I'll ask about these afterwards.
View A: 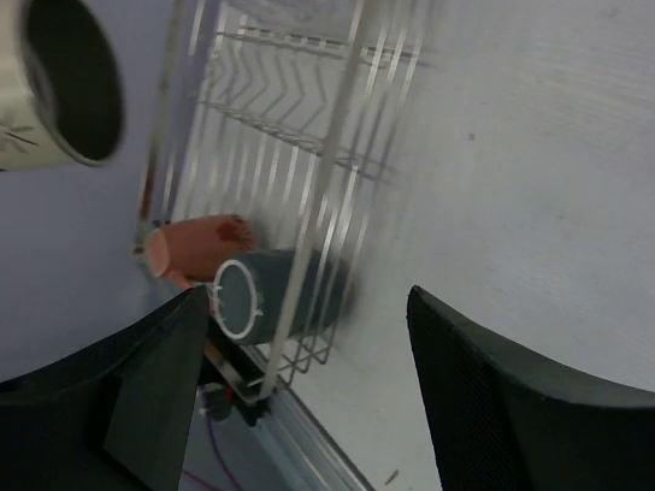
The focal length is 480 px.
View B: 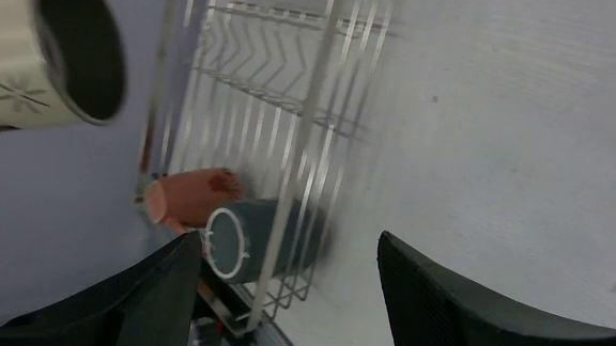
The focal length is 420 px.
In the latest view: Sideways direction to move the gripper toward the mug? Left
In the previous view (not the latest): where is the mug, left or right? Left
